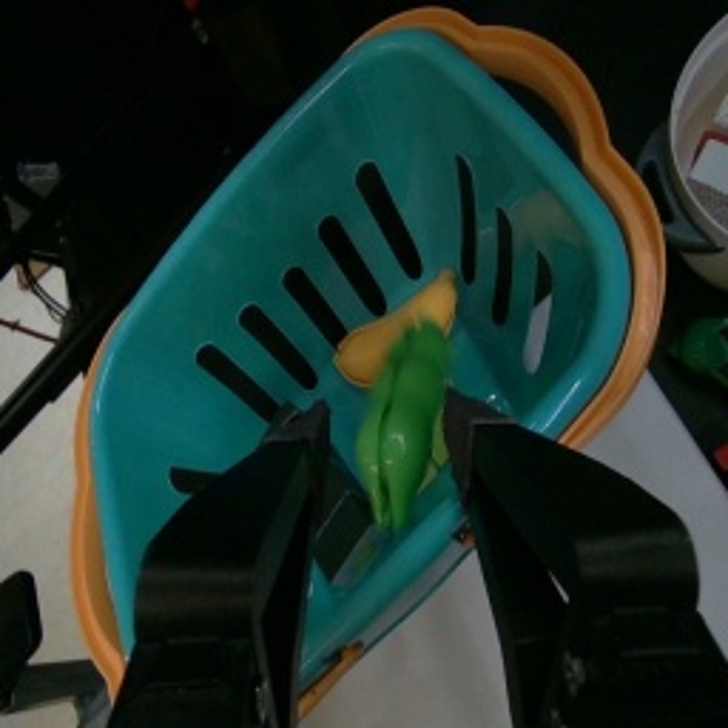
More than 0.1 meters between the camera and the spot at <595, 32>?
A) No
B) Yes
B)
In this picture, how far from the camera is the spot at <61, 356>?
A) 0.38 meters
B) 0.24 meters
A)
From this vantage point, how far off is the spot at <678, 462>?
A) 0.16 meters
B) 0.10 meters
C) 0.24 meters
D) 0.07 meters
C)
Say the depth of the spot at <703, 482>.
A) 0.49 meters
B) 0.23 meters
B)
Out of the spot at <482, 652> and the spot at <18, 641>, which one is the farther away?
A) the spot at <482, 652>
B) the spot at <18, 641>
B)
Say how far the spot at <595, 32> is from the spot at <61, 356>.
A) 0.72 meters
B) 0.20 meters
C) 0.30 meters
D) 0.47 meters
D)
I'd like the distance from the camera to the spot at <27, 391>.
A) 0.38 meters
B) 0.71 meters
A)
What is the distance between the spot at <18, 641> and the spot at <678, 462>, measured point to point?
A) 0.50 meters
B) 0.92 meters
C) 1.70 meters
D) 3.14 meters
A)
